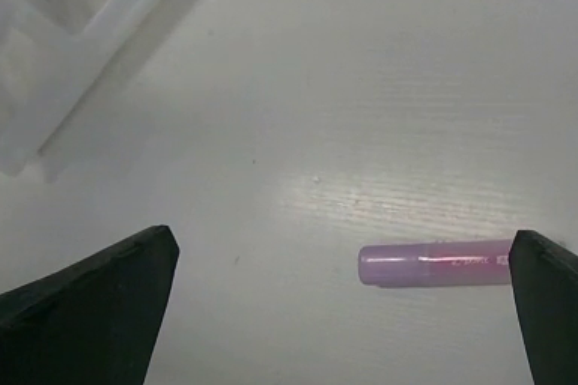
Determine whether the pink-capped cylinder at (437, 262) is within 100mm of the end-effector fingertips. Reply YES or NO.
NO
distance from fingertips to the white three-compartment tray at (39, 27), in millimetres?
401
